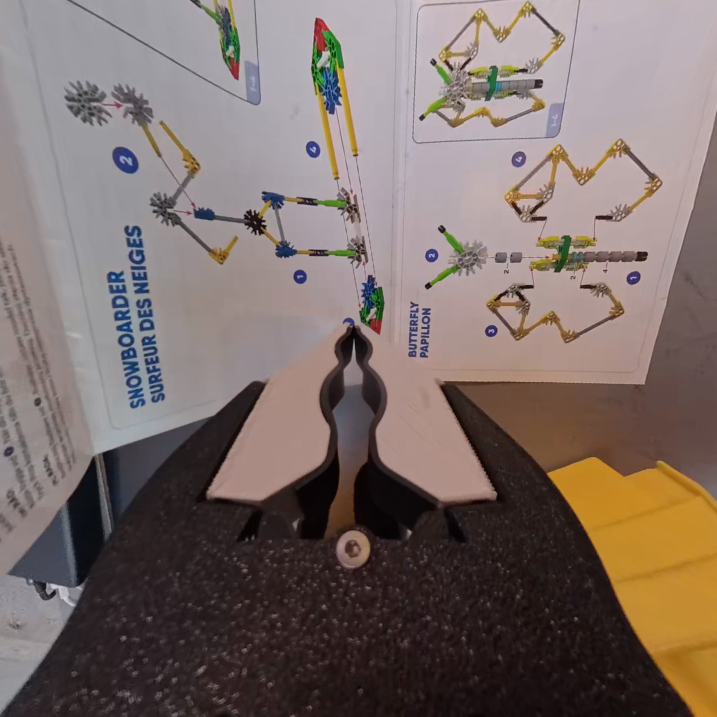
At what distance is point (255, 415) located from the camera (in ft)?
0.28

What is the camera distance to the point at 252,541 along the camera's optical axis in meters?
0.05

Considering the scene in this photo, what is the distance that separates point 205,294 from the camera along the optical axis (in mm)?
122

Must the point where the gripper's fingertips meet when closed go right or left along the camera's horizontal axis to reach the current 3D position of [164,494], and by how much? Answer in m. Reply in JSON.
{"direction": "left", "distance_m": 0.041}

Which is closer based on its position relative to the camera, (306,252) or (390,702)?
(390,702)

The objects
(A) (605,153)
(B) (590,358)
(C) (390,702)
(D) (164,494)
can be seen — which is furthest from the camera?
(B) (590,358)

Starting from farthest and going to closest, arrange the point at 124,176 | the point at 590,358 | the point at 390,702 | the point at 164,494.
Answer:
the point at 590,358 → the point at 124,176 → the point at 164,494 → the point at 390,702

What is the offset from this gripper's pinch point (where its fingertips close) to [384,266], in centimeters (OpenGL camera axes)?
(1.4, 3.6, -1.3)

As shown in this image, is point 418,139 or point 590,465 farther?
point 590,465

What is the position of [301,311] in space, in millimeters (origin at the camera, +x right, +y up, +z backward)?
(-29, 24, -155)

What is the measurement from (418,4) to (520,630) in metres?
0.22

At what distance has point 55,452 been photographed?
3.34 inches

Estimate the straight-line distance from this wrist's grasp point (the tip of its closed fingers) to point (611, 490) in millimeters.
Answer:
156

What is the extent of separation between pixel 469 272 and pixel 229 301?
12.4cm

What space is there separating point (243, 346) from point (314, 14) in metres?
0.15

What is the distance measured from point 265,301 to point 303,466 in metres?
0.10

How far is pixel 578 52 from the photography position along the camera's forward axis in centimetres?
13.7

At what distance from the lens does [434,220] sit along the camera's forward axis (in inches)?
6.29

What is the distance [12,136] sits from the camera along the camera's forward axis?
0.226ft

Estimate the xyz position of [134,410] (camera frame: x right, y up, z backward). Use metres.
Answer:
(-0.084, -0.020, -0.112)

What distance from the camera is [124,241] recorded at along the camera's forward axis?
96 millimetres

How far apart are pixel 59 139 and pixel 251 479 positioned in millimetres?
100

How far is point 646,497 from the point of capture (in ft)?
0.48

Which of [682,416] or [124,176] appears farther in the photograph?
[682,416]

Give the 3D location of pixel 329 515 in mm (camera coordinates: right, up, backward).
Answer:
(-21, -115, -220)

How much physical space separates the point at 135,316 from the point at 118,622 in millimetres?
90

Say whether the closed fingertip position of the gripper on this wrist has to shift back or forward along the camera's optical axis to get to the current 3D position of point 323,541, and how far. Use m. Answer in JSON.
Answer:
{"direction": "back", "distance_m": 0.099}
